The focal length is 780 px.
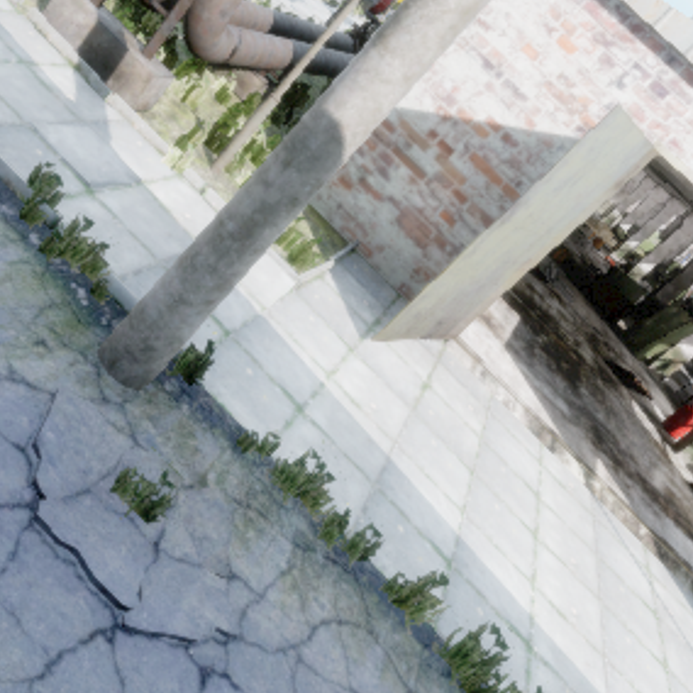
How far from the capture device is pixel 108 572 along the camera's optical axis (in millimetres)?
4595

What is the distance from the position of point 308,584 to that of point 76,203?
4.04m

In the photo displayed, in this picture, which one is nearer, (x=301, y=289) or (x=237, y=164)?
(x=301, y=289)

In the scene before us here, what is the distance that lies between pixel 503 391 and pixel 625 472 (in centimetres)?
307

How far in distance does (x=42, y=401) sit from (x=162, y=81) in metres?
5.90

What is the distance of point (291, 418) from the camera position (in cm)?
738

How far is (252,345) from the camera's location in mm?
7785

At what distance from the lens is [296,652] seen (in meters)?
5.40

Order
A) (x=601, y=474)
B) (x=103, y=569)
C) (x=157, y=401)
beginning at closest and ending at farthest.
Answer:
1. (x=103, y=569)
2. (x=157, y=401)
3. (x=601, y=474)

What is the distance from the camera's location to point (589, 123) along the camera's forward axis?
10871mm

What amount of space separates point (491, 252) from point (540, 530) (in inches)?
132

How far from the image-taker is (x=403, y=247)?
12016 millimetres

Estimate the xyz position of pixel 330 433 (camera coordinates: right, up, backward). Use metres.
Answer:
(-0.19, -0.80, -7.72)

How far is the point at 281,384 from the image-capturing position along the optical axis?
768 centimetres

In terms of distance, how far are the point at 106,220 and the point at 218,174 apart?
320cm

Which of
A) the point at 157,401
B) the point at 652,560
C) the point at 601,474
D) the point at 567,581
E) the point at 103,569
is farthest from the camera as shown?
the point at 601,474

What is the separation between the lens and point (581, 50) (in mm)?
10616

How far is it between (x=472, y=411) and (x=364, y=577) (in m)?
4.76

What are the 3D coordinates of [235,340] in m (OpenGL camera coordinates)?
(-1.11, 0.09, -7.60)

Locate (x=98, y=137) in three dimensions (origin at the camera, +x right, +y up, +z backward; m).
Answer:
(-2.82, 2.38, -8.41)

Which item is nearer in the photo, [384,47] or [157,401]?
[384,47]

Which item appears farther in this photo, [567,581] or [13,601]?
[567,581]

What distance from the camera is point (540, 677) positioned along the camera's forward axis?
7482 mm
